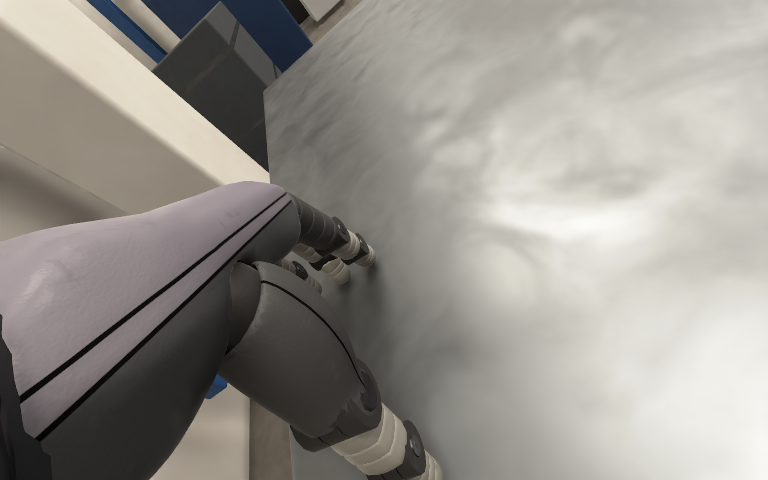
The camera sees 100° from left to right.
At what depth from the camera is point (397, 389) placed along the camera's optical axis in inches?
6.05

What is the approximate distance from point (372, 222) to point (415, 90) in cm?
15.1

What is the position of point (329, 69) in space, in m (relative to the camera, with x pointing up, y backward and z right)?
(0.257, -0.484, -0.082)

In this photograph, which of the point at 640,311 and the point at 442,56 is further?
the point at 442,56

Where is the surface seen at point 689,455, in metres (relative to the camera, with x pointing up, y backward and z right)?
(-0.063, -0.094, 0.089)

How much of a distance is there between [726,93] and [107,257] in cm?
22.8

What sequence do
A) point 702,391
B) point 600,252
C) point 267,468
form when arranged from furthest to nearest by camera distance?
point 267,468 → point 600,252 → point 702,391

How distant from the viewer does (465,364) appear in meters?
0.143

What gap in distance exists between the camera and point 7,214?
1.076m

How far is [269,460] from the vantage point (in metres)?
1.203

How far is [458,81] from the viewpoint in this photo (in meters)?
0.270

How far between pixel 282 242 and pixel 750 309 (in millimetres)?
151

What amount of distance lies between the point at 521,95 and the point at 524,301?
5.86 inches

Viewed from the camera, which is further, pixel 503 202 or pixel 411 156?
pixel 411 156

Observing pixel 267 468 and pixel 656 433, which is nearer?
pixel 656 433

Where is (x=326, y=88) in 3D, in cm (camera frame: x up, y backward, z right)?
(20.9, -44.5, -7.9)

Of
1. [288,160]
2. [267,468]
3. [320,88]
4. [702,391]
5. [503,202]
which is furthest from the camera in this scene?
[267,468]

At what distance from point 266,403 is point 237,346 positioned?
0.019m

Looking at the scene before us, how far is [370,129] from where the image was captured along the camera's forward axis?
310mm

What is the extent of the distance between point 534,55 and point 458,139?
0.275ft

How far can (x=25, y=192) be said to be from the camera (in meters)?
1.169

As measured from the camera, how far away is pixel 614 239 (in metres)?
0.137

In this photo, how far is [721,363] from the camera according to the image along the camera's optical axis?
0.329 feet
